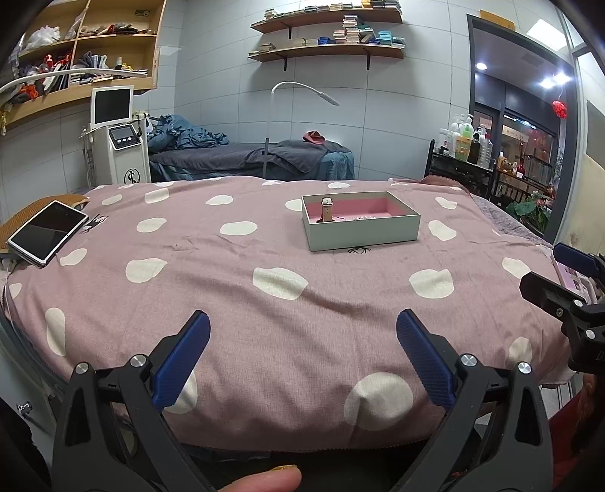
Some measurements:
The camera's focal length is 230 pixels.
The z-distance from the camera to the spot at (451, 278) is twenty-seven centimetres.
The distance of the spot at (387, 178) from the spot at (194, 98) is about two hundred twenty-three centimetres.
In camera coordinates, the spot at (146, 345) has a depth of eighteen centimetres.
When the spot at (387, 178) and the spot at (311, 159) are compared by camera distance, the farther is the spot at (387, 178).
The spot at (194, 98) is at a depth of two hundred five centimetres.
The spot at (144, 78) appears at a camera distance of one hundred ten centimetres.
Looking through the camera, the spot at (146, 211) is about forty-eight centimetres away.
